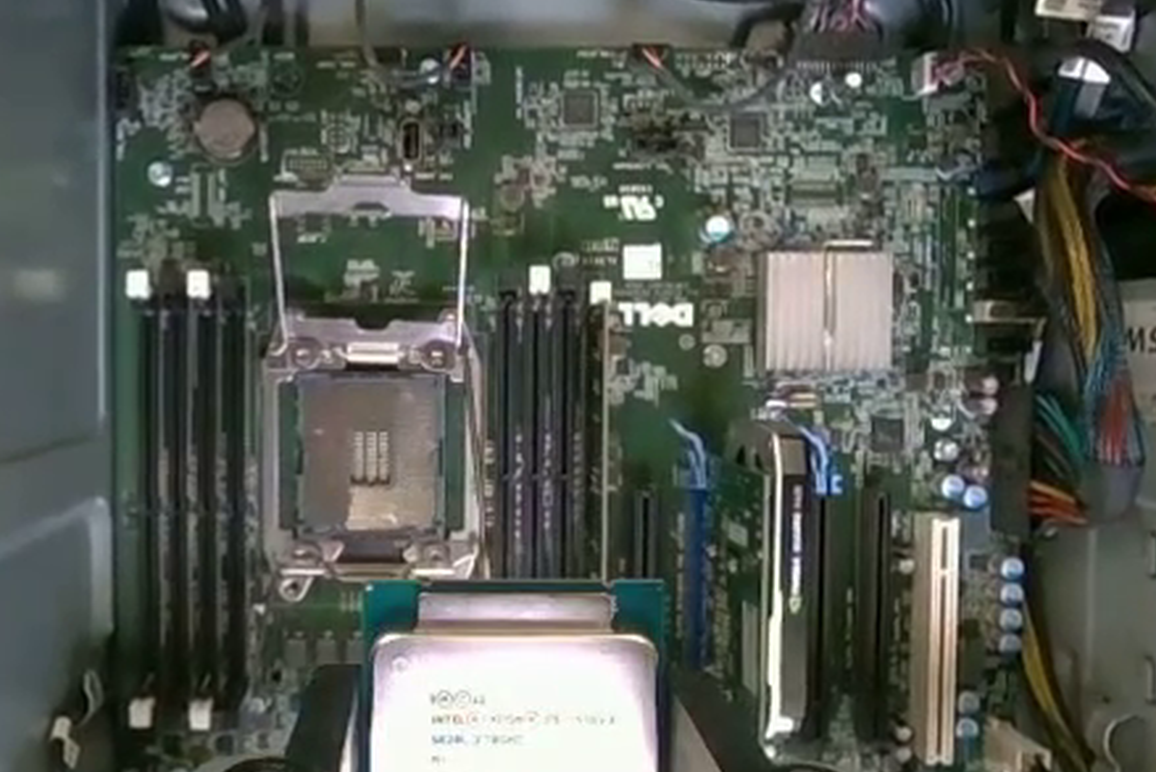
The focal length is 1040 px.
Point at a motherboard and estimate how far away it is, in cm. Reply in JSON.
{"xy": [546, 317], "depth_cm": 35.8}
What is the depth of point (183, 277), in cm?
34.9
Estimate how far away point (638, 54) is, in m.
0.347
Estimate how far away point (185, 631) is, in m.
0.367
